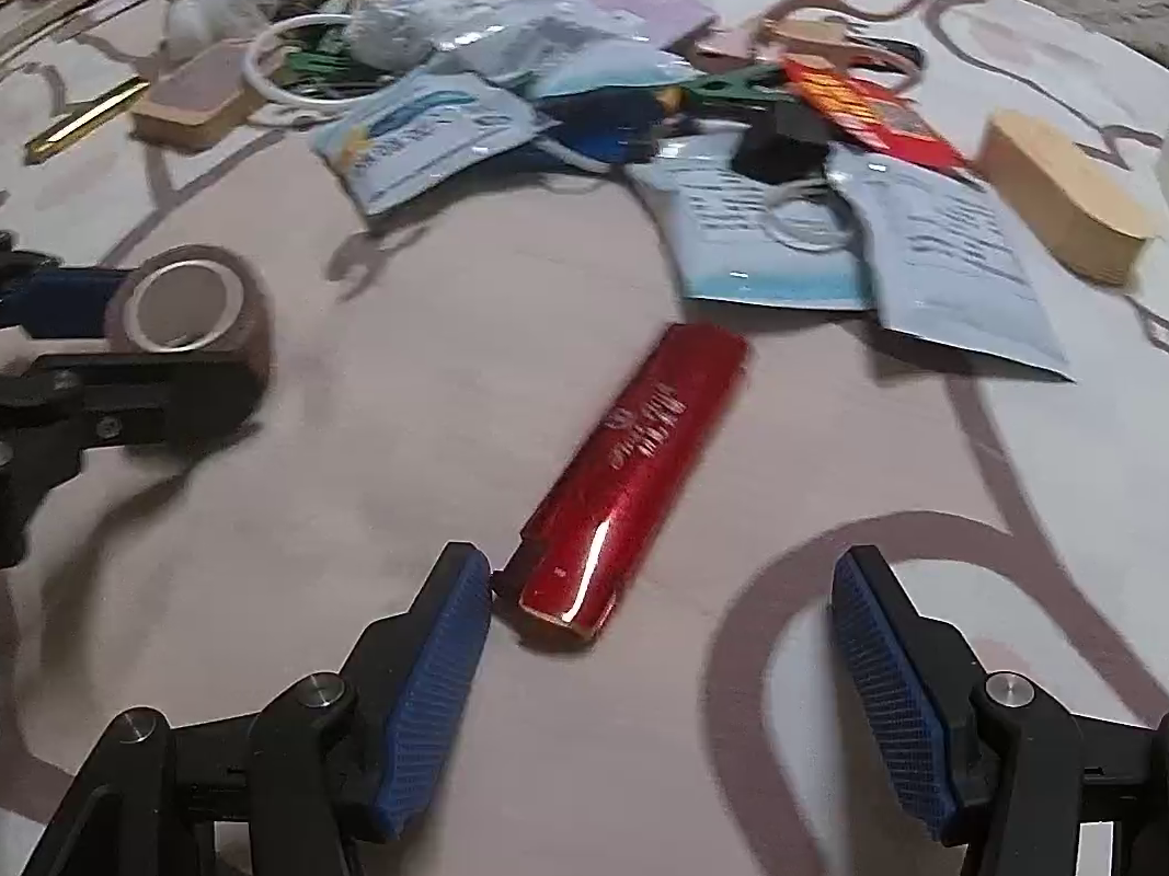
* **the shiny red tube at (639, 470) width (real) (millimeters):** 22
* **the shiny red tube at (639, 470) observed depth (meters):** 0.13
